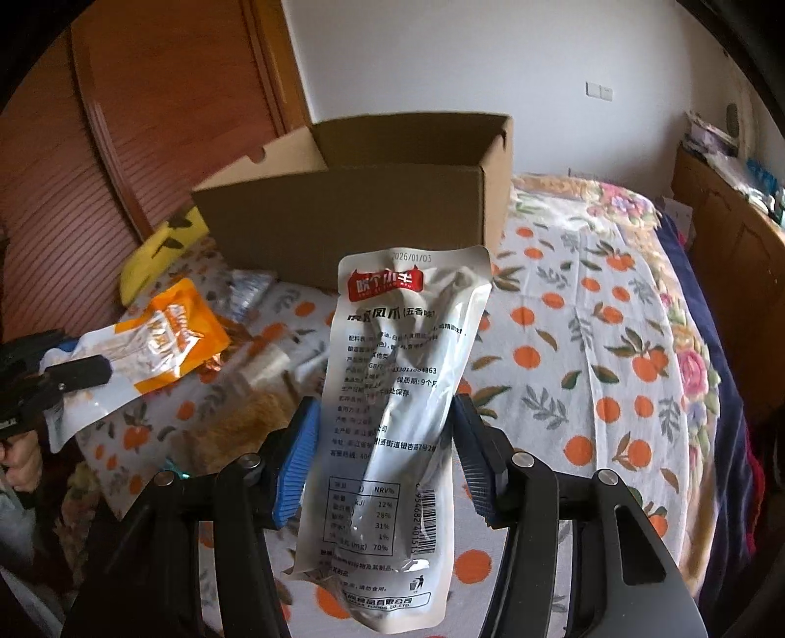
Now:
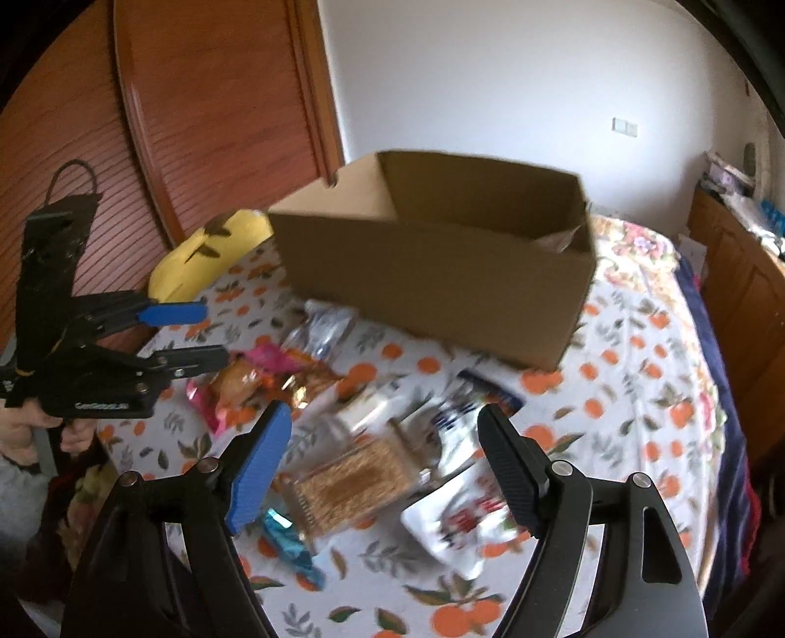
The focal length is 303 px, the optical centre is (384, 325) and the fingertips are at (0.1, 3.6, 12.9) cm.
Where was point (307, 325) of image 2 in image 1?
[231, 293]
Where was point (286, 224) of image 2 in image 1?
[209, 198]
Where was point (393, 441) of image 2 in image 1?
[282, 394]
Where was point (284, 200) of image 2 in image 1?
[211, 179]
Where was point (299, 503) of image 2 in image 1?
[195, 456]
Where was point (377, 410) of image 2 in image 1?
[272, 364]
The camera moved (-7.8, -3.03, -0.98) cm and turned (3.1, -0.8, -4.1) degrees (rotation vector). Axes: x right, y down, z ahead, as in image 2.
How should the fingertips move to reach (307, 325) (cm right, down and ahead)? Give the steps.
Match in image 1: (231, 293)
Lens distortion: too large to triangulate
Depth ≈ 30.4 cm
Right of the camera ≈ -7.9 cm
Down from the camera ≈ 0.0 cm
From the fingertips = (right, down, depth) − fingertips = (-7.9, 0.0, 30.4) − (0.1, 3.6, 12.9) = (-8.0, -3.6, 17.5) cm
Between the fingers? no
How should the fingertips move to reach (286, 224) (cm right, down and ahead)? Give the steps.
Match in image 1: (209, 198)
Lens distortion: too large to triangulate
Depth ≈ 27.5 cm
Right of the camera ≈ -9.6 cm
Down from the camera ≈ -10.0 cm
From the fingertips = (right, down, depth) − fingertips = (-9.6, -10.0, 27.5) − (0.1, 3.6, 12.9) = (-9.7, -13.6, 14.6) cm
Between the fingers? no
